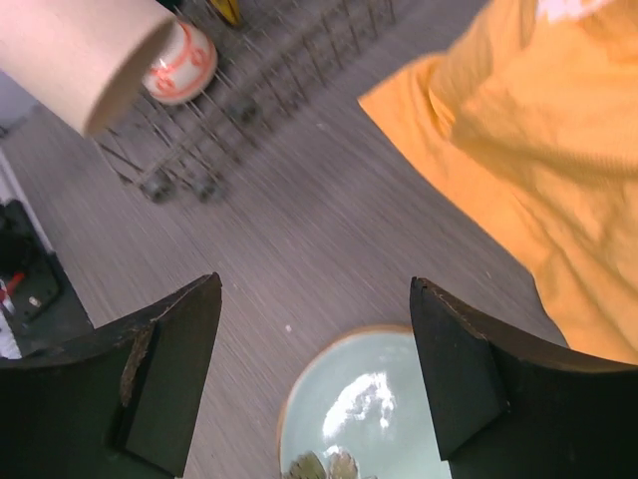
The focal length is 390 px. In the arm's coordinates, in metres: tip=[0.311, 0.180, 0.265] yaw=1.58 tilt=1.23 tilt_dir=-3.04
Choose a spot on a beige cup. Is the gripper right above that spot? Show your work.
Beige cup: pixel (81, 54)
Spot straight below the gripper: (381, 339)
Error right in the picture ~ -0.108 m
Error up in the picture ~ 0.112 m
Picture right, in the arm's axes = (cos(yaw), sin(yaw)) = (cos(1.58), sin(1.58)) = (-0.009, 1.000)
Picture up, in the arm's axes = (-sin(yaw), cos(yaw)) = (-1.000, -0.009)
Move = error right * picture right + error up * picture up = -0.108 * (-0.009, 1.000) + 0.112 * (-1.000, -0.009) = (-0.111, -0.109) m
Goal = tip + move = (0.311, 0.180) + (-0.111, -0.109) = (0.200, 0.071) m
Distance to move = sqrt((-0.111)**2 + (-0.109)**2) = 0.156 m
Lined up (within 0.02 m)? 0.156 >= 0.02, so no
